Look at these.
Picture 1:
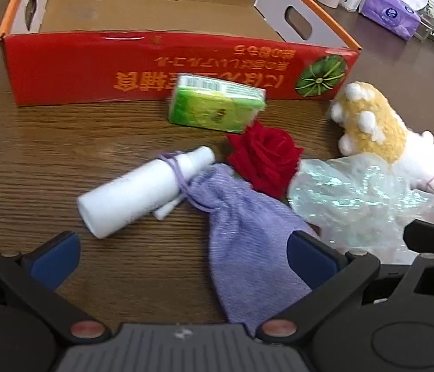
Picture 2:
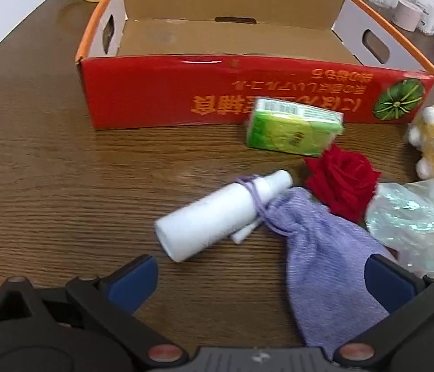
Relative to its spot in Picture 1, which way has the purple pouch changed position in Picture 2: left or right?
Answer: right
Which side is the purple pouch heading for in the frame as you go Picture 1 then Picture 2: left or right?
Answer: right
